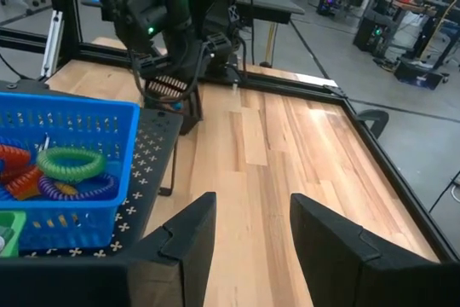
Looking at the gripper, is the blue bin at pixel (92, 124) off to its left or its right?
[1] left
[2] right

1

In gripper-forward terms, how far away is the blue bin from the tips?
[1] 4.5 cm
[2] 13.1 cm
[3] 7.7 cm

2

